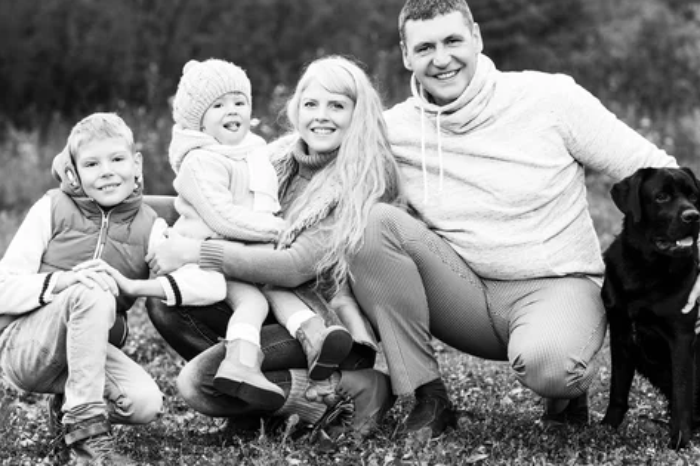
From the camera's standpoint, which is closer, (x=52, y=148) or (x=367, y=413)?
(x=367, y=413)

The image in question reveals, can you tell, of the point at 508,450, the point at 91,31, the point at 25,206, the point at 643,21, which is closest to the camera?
the point at 508,450

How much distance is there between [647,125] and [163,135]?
6.05 m

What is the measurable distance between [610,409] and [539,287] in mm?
607

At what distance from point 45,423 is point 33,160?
992 cm

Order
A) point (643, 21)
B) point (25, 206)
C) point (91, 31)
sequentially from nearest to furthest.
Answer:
1. point (25, 206)
2. point (91, 31)
3. point (643, 21)

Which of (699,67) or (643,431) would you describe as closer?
(643,431)

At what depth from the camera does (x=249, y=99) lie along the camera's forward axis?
17.7ft

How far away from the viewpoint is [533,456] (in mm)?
4641

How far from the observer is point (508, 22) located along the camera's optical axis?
2378 centimetres

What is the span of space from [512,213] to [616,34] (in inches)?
828

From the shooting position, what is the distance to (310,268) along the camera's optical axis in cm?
502

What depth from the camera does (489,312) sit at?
5232 mm

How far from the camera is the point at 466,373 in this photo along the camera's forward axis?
6.54 meters

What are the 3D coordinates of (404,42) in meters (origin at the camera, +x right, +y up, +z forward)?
(0.25, 0.87, 5.38)

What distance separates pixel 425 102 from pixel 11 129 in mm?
12090

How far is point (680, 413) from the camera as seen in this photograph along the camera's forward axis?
15.4 ft

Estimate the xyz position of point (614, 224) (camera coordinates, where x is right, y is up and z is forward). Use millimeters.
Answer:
(2584, 86, 11471)

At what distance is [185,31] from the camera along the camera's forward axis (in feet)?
69.7

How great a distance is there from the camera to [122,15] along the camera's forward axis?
20.4 meters

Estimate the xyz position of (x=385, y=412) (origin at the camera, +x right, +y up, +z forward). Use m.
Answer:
(0.16, -0.79, 5.22)

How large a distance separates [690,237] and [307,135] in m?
1.70

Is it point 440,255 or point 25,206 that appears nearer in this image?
point 440,255
